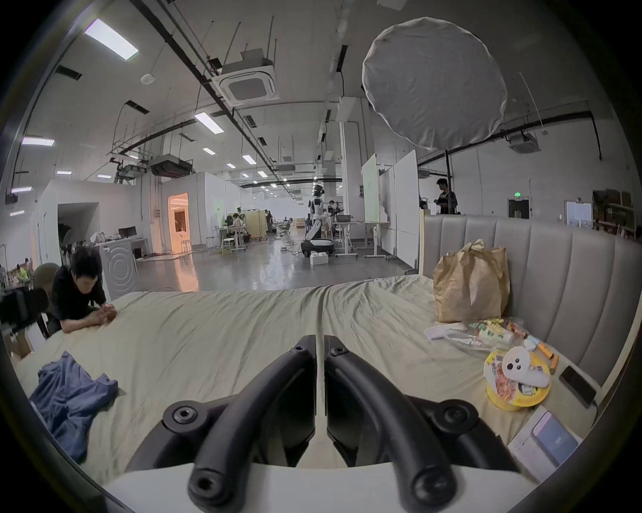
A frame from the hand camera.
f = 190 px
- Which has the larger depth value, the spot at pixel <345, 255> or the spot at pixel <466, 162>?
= spot at pixel <466, 162>
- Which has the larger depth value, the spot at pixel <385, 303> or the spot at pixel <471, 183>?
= spot at pixel <471, 183>
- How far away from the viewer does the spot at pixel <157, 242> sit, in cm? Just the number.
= 538
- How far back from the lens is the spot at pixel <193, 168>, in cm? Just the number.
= 581
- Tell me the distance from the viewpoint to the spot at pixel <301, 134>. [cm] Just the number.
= 619
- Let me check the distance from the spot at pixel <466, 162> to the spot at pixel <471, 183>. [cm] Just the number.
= 86
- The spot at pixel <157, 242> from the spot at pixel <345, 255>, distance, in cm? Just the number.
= 680
